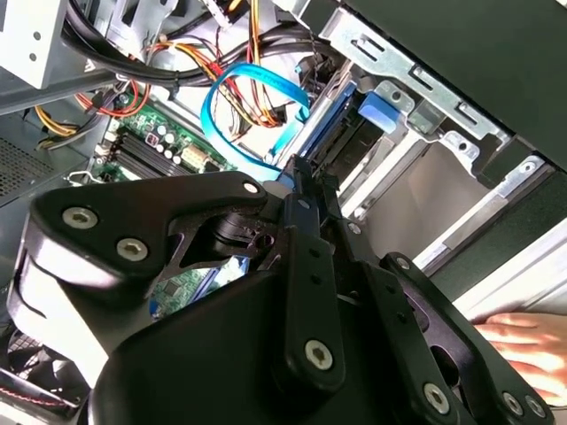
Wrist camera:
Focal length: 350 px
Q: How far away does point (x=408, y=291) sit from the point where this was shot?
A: about 112mm
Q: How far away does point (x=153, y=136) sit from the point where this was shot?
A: about 321mm
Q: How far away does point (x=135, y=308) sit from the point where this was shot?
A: about 73mm
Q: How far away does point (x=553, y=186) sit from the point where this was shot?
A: about 135mm
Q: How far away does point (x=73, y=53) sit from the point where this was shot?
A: about 227mm
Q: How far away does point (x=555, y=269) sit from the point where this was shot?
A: about 346mm
